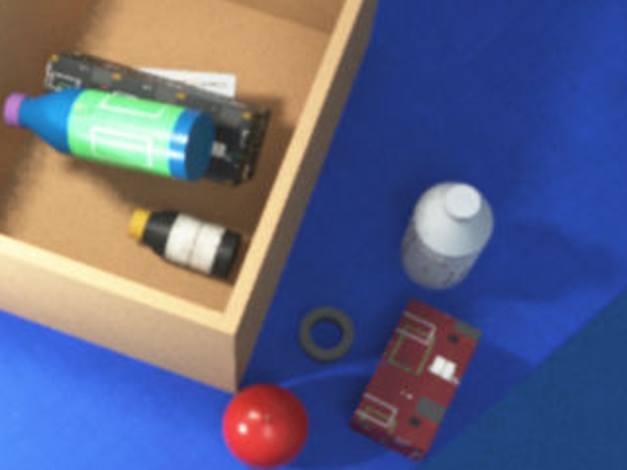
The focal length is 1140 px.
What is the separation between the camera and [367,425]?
1.003 metres

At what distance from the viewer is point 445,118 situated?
3.818 feet

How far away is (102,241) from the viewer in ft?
3.593

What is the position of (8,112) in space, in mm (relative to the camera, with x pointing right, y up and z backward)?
(-264, 106, -977)

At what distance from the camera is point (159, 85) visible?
0.988 meters

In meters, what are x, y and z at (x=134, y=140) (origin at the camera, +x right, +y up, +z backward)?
(-0.147, 0.078, -0.927)

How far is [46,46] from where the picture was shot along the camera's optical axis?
109.7 centimetres

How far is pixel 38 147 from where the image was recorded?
1124 millimetres

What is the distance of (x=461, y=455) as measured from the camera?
6.170 ft

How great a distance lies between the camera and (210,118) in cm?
95.2

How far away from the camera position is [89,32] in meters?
1.171
